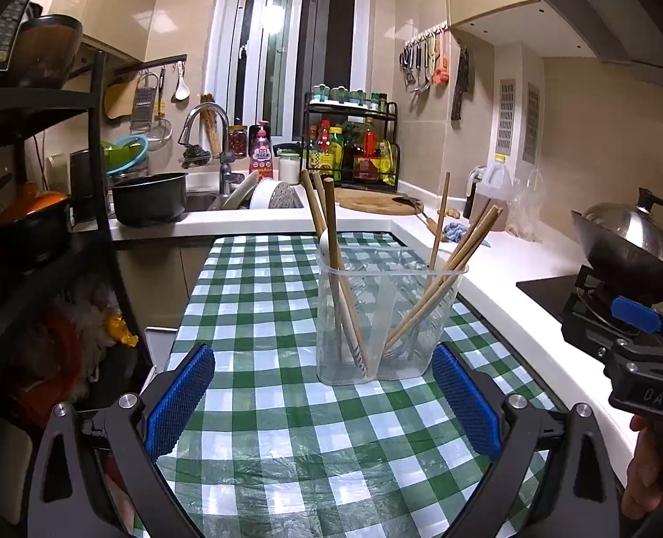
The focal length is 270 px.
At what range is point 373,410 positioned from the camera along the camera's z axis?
26.7cm

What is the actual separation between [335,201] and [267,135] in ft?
1.63

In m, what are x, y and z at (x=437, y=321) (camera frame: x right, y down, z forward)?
(0.118, 0.059, 0.286)

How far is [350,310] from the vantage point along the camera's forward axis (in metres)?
0.26

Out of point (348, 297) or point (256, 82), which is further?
point (256, 82)

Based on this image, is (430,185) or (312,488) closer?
(312,488)

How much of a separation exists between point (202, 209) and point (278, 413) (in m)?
0.75

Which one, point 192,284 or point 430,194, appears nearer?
point 192,284

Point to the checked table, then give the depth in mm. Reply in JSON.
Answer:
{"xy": [279, 444], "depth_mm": 221}

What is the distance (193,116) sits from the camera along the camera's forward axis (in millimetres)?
754

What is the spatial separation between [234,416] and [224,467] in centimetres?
6.3

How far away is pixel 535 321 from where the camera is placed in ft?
1.09

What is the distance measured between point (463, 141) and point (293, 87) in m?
0.82

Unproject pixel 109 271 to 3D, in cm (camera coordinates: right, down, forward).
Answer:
(-63.4, 1.0, 59.3)

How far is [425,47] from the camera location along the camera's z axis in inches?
29.24

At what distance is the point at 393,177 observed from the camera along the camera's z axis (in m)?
1.12

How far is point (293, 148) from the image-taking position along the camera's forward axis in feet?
3.85

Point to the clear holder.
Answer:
(391, 320)

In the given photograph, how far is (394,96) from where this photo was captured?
3.509 ft
